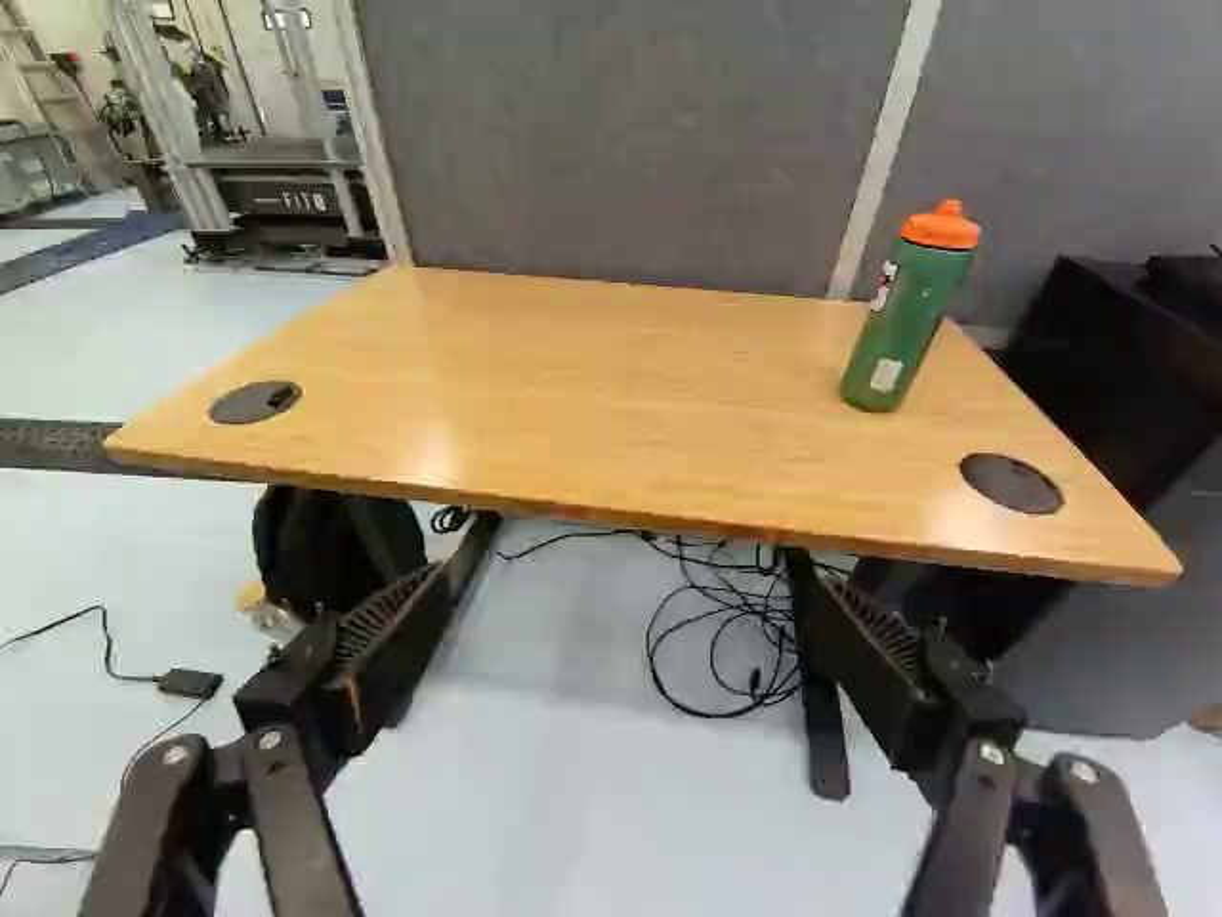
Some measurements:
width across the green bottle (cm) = 6.6
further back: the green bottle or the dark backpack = dark backpack
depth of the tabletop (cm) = 58.2
